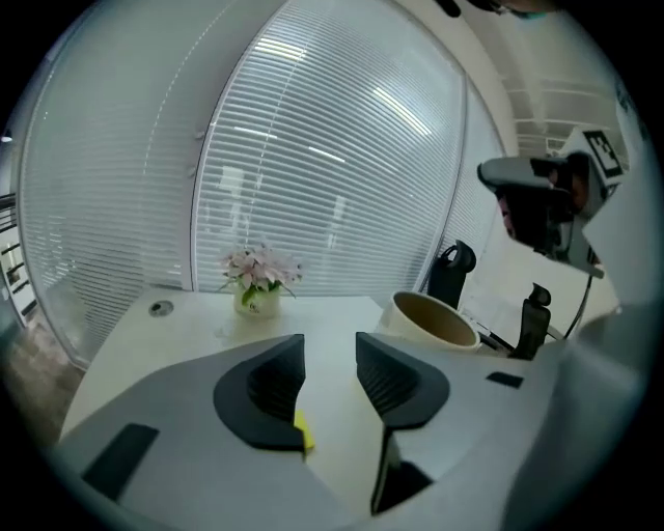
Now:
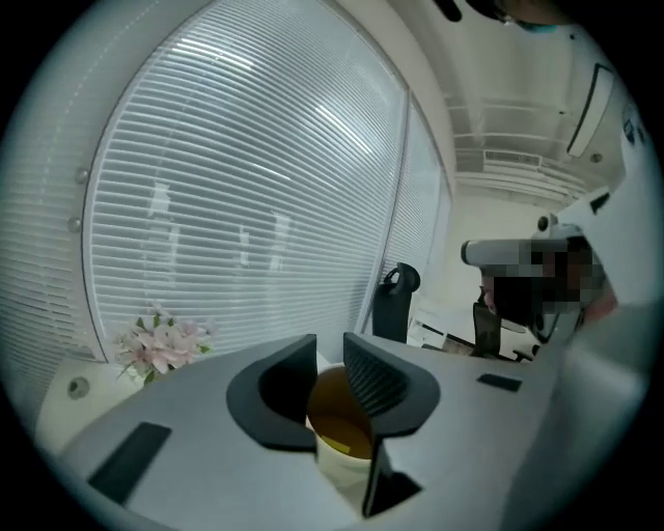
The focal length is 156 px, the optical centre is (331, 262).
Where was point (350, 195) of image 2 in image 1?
[416, 172]
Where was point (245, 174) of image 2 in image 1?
[337, 148]
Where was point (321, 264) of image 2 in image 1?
[388, 230]
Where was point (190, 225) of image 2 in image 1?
[295, 183]
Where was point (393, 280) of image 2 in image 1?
[450, 257]
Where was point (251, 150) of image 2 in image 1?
[341, 130]
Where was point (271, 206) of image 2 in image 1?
[355, 175]
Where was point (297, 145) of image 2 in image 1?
[374, 127]
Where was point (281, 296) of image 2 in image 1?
[355, 252]
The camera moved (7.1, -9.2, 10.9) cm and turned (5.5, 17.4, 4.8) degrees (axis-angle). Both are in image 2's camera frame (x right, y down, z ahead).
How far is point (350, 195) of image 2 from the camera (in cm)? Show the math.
In image 1: (416, 172)
Lens distortion: too large to triangulate
Depth ≈ 58.6 cm
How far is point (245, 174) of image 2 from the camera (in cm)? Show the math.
In image 1: (337, 148)
Lens distortion: too large to triangulate
Depth ≈ 32.7 cm
